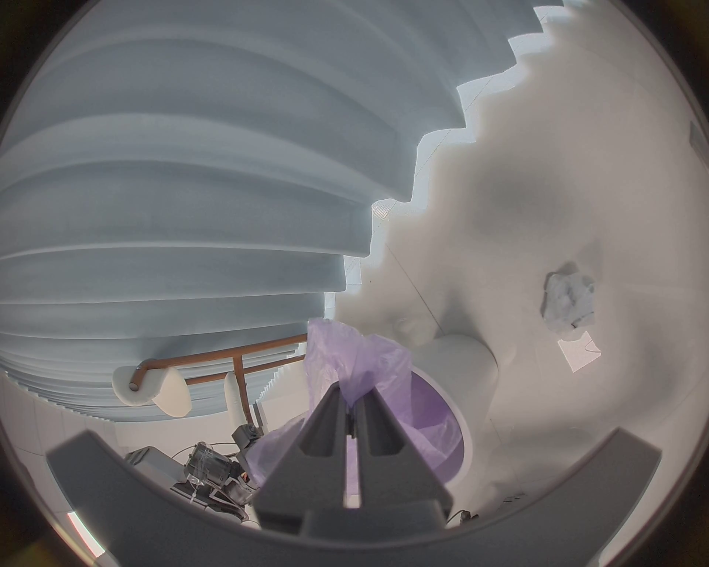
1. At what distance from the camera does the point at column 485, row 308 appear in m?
0.338 m
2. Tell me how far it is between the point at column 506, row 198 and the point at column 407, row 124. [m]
0.263 m
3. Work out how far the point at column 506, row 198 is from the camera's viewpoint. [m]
0.288 m
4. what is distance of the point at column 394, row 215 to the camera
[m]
0.510 m
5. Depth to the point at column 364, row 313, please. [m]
0.614 m
